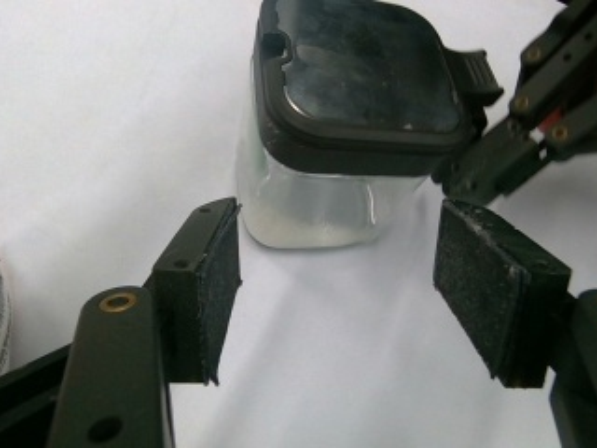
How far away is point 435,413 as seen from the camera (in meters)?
0.18

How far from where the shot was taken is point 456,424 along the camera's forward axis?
0.18m

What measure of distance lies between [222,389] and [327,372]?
0.04 m

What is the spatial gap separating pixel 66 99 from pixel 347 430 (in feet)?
0.70

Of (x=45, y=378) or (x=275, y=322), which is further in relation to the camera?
(x=275, y=322)

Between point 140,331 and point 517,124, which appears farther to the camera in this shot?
point 517,124

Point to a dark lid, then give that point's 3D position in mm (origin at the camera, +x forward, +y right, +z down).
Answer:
(360, 70), at (145, 22, -55)

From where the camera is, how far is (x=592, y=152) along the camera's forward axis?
6.28 inches

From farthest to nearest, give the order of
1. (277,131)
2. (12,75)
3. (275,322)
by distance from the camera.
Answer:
1. (12,75)
2. (275,322)
3. (277,131)

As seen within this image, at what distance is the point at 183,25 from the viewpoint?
256 mm

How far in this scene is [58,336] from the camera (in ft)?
0.53

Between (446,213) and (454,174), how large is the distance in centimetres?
9.3

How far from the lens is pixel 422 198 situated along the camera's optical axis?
0.23 metres

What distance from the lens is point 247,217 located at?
0.20 m

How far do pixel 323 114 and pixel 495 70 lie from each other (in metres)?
0.23

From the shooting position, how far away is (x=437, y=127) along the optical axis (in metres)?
0.14

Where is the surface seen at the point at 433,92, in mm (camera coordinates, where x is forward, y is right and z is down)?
(148, 50, -48)

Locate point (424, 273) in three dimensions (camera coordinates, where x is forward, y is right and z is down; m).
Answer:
(0.211, 0.066, 0.026)
